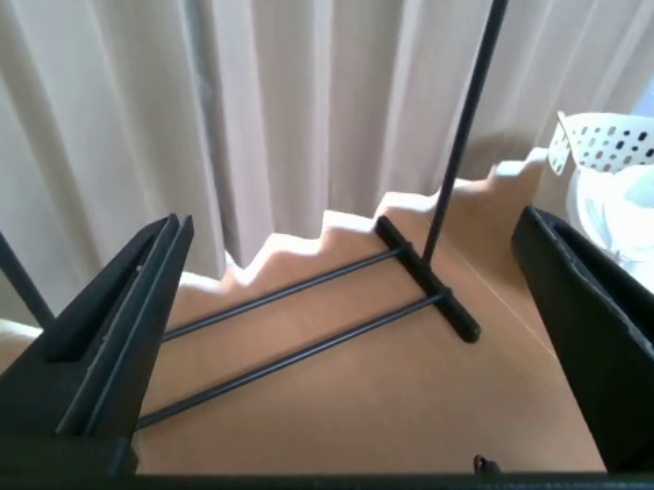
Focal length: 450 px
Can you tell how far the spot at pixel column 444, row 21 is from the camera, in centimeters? approx. 94.0 cm
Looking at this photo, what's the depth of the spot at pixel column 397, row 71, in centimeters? approx. 90.6 cm
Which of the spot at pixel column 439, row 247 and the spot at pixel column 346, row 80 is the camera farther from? the spot at pixel column 439, row 247
